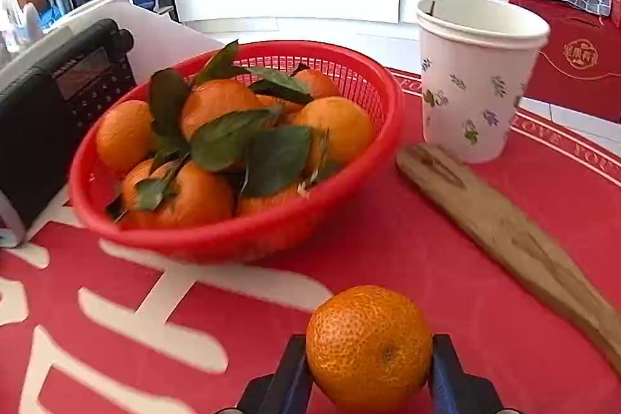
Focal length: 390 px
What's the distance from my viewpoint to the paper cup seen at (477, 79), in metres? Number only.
0.172
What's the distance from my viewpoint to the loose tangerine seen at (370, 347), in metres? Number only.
0.097
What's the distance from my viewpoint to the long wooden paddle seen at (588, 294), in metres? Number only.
0.152
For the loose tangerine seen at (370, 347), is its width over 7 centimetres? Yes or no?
no
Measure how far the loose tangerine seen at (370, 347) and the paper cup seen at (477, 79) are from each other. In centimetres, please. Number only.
14.1
